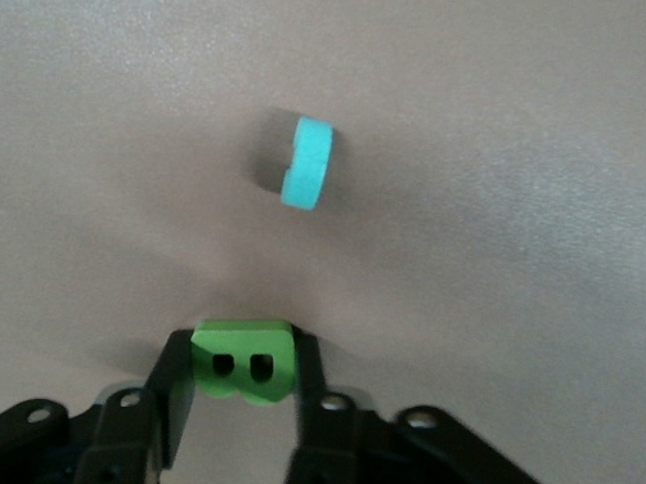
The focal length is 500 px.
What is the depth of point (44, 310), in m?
0.155
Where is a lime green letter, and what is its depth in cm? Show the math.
Position in the image: (241, 361)
Edges: (243, 321), (243, 397)
Size in the image = 397 − 321 = 76 px
Actual size ≈ 2.2 cm
Depth = focal length × actual size / size in the image = 500 × 2.2 / 76 = 14.5 cm
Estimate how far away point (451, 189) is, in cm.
14.7
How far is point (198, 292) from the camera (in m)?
0.153
